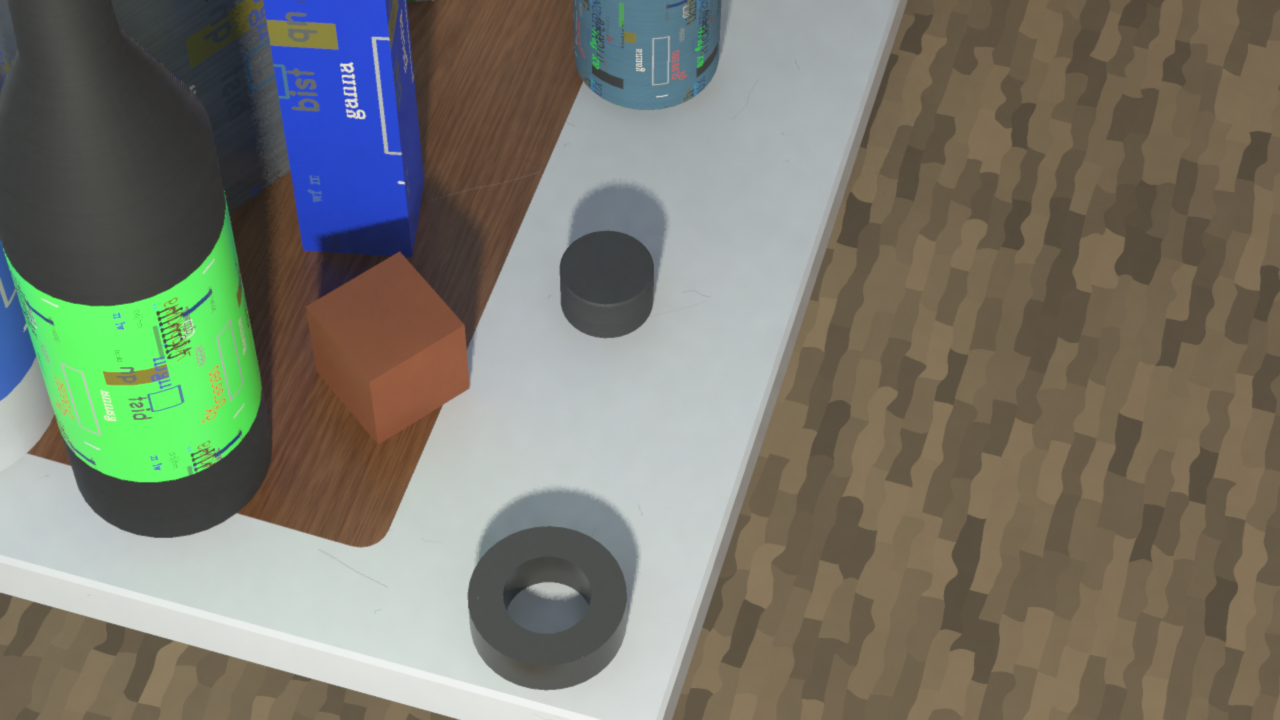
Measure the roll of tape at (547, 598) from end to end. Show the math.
Physical span ≈ 6.1 cm
Edge pixels: (547, 526), (547, 689)
Span in pixels = 689 − 526 = 163 px
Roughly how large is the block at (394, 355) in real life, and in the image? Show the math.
Physical span ≈ 6.0 cm
Edge pixels: (349, 281), (429, 412)
Span in pixels = √((429 − 349)² + (412 − 281)²) = 153 px
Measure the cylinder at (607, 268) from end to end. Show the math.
Physical span ≈ 4.2 cm
Edge pixels: (607, 231), (607, 337)
Span in pixels = 337 − 231 = 106 px
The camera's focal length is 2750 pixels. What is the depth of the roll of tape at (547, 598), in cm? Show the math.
Distance = focal length × physical span ÷ span in pixels = 2750 × 6.1 ÷ 163 = 102.9 cm
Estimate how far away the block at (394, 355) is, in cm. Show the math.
Distance = focal length × physical span ÷ span in pixels = 2750 × 6.0 ÷ 153 = 107.8 cm
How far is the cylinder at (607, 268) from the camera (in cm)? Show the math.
Distance = focal length × physical span ÷ span in pixels = 2750 × 4.2 ÷ 106 = 109.0 cm
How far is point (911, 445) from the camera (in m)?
1.94
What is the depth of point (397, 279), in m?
1.04
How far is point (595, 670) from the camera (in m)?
1.00
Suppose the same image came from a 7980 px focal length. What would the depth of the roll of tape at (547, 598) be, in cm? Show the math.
Distance = focal length × physical span ÷ span in pixels = 7980 × 6.1 ÷ 163 = 298.6 cm
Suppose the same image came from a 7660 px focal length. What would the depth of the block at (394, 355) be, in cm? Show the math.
Distance = focal length × physical span ÷ span in pixels = 7660 × 6.0 ÷ 153 = 300.4 cm
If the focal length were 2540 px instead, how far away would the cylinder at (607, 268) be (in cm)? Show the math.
Distance = focal length × physical span ÷ span in pixels = 2540 × 4.2 ÷ 106 = 100.6 cm
